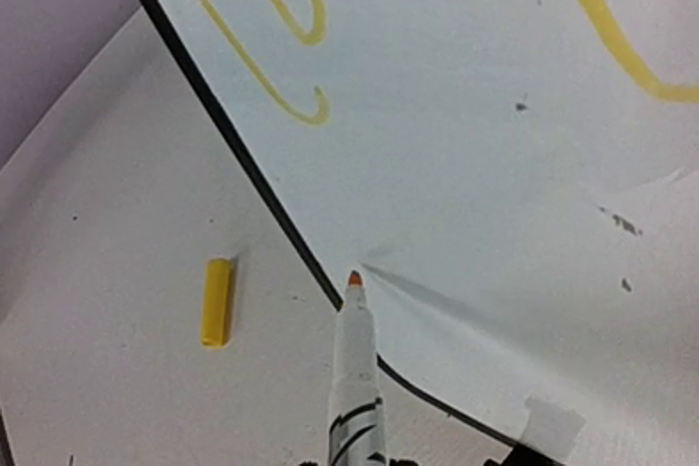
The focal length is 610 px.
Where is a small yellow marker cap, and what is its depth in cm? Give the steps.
Location: (221, 271)
Endpoints: (214, 346), (221, 257)
Apparent span = sqrt((221 - 214)^2 + (346 - 257)^2) = 89 px
True span ≈ 4.4 cm
Distance from the camera = focal length * true span / apparent span = 610 * 4.4 / 89 = 30.2 cm
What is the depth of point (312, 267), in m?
0.166
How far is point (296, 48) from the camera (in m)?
0.090
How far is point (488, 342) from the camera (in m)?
0.128
